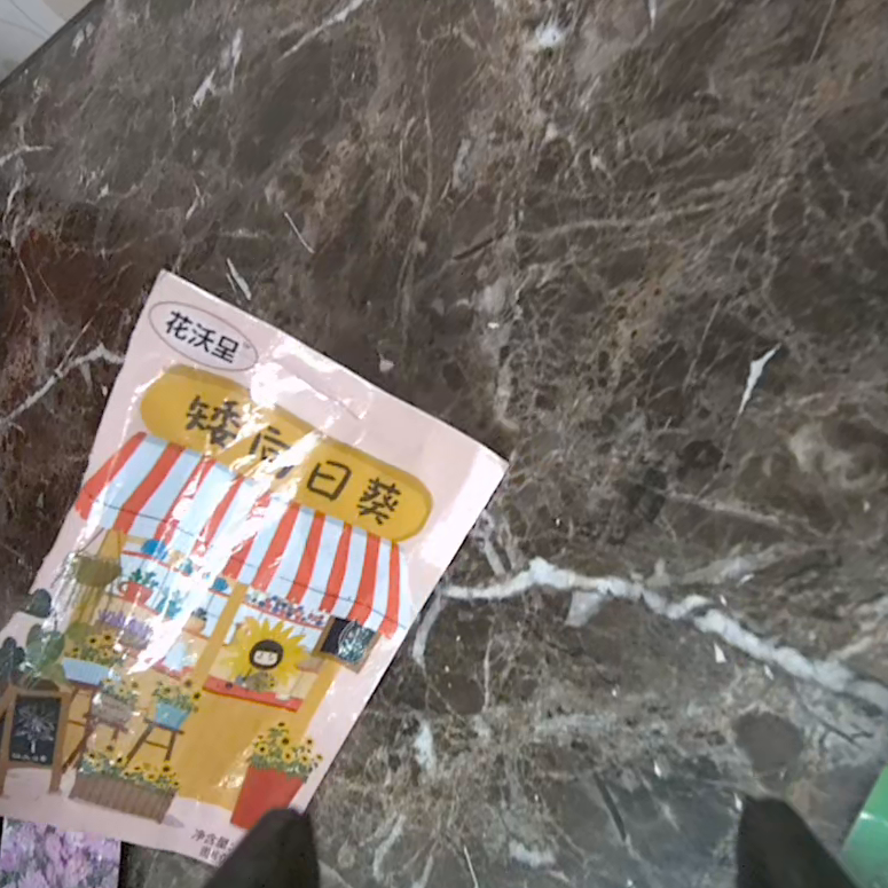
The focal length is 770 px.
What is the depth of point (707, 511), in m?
0.199
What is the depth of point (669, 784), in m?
0.198
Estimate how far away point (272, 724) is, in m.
0.255
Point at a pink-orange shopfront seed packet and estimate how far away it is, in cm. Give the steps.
Location: (279, 503)
Opposite edges: (94, 832), (336, 364)
Span in the image = √((336 − 94)² + (832 − 364)²) = 527 px
True span ≈ 16.7 cm
Depth = focal length × true span ÷ span in the image = 770 × 16.7 ÷ 527 = 24.4 cm
